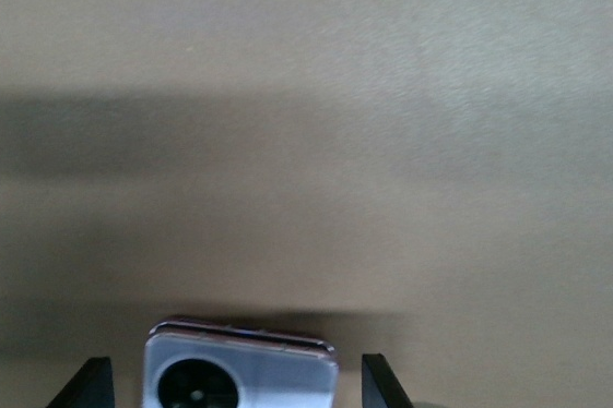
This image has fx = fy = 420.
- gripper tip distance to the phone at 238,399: 1.3 cm
